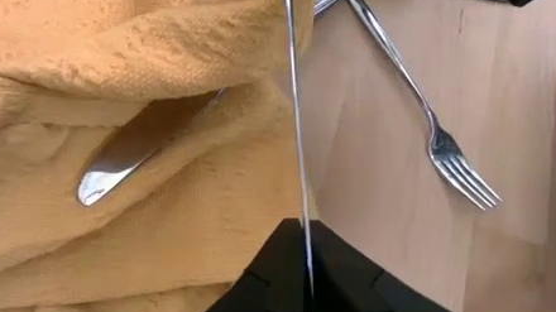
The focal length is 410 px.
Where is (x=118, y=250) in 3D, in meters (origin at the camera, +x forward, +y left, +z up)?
(0.182, 0.073, -0.043)

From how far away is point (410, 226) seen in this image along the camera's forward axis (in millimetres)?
239

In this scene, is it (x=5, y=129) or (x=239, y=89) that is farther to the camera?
(x=239, y=89)

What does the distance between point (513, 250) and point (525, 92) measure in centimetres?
11.1

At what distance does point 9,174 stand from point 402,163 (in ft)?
0.67

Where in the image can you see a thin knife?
(293, 85)

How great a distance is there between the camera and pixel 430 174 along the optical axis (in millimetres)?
253

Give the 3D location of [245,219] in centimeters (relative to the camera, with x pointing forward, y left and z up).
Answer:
(20.7, 1.7, -3.2)

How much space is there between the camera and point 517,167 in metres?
0.27

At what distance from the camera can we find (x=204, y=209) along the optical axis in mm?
205

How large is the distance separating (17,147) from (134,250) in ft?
0.22

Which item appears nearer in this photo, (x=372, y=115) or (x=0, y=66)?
(x=0, y=66)

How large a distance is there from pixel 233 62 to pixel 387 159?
12.3 centimetres

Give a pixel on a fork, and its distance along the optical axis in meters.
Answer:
(413,90), 0.270 meters

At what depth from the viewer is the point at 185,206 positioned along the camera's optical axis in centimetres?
20.2

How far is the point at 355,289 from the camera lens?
0.07 m

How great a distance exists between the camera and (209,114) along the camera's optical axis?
21.3cm

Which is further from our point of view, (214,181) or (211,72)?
(214,181)

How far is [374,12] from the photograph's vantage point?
28.7 centimetres
